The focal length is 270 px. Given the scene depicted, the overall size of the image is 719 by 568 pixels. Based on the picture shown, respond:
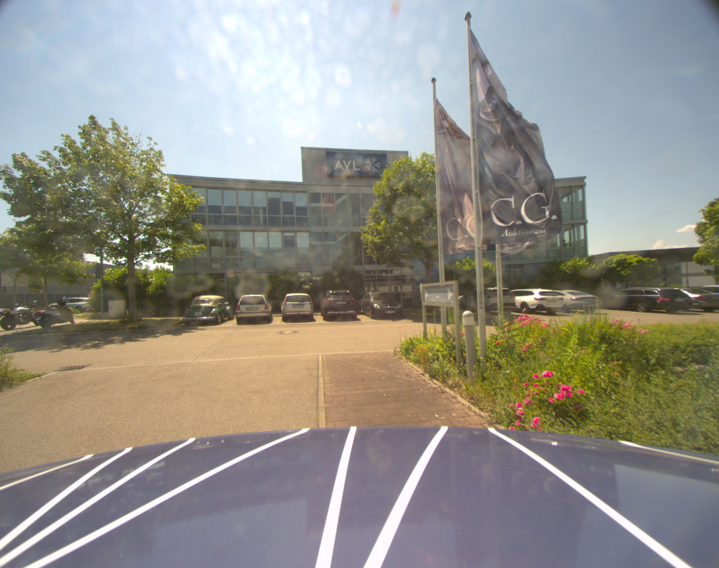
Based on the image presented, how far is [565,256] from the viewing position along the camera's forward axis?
26309 millimetres

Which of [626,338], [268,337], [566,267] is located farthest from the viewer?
[566,267]

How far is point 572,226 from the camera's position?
89.9 feet

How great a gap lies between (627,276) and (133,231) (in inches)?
1529

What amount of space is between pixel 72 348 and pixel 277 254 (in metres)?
15.9

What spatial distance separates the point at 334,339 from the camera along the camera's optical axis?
9.69 metres

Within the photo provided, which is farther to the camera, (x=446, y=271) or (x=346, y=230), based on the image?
(x=346, y=230)

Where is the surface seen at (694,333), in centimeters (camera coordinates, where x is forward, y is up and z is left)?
(683, -123, -829)

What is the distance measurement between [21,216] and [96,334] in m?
5.40

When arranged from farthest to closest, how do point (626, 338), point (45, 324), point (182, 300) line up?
point (182, 300)
point (45, 324)
point (626, 338)

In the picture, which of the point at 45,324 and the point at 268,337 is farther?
the point at 45,324

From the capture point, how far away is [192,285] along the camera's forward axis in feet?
59.2

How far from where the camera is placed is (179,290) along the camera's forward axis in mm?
17920

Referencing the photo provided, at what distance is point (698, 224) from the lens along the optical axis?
22978 mm

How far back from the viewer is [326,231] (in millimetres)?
24593

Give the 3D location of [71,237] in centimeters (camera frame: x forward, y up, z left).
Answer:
(1141, 199, 1249)

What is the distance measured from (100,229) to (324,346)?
13.9 metres

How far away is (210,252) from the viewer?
22075 millimetres

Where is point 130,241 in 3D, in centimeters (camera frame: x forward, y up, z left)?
(1357, 218, 1180)

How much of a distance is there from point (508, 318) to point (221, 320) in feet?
51.1

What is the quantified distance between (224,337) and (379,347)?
246 inches

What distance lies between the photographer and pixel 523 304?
16822mm

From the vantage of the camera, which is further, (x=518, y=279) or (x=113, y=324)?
(x=518, y=279)
